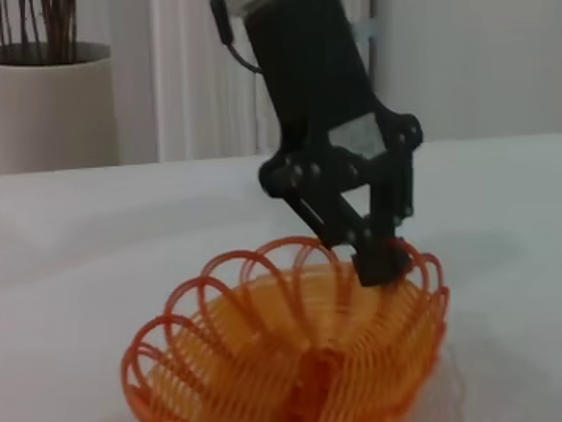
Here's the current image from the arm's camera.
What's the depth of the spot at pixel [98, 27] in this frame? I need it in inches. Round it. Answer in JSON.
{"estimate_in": 95}
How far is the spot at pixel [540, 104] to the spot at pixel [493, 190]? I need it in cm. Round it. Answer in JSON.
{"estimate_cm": 50}
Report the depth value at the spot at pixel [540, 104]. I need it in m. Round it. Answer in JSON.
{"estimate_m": 1.13}
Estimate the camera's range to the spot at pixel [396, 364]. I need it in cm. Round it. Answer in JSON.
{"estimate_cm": 38}
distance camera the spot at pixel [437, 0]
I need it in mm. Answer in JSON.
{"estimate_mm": 1420}
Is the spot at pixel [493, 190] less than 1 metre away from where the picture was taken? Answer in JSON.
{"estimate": true}
